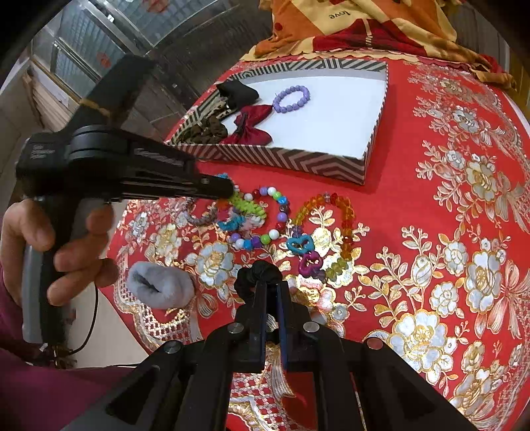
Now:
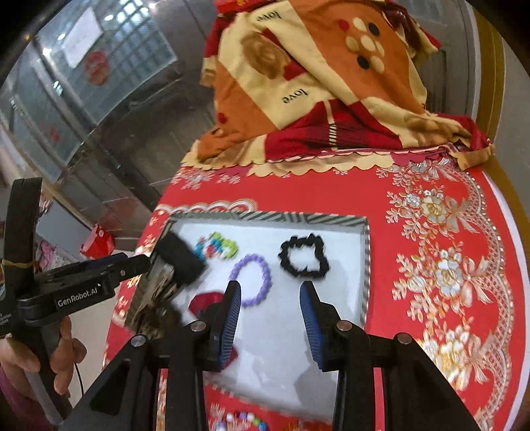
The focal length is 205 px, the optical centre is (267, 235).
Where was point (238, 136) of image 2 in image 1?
[291, 38]
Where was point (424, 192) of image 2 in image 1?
[443, 78]
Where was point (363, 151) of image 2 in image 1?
[394, 51]
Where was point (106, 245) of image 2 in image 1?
hidden
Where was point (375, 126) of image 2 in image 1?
[404, 39]
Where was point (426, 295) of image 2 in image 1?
[445, 122]
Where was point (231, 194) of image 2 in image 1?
hidden
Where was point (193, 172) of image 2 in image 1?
[250, 64]
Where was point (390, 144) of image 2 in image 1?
[417, 52]
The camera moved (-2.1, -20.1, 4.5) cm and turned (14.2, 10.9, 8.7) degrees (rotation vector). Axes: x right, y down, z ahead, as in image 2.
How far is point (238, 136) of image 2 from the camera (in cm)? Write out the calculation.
Match in image 1: (291, 38)
Lens distortion: too large to triangulate
Estimated depth ≈ 42.6 cm
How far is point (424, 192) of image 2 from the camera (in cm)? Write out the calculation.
Match in image 1: (443, 78)
Lens distortion: too large to triangulate
Estimated depth ≈ 25.1 cm
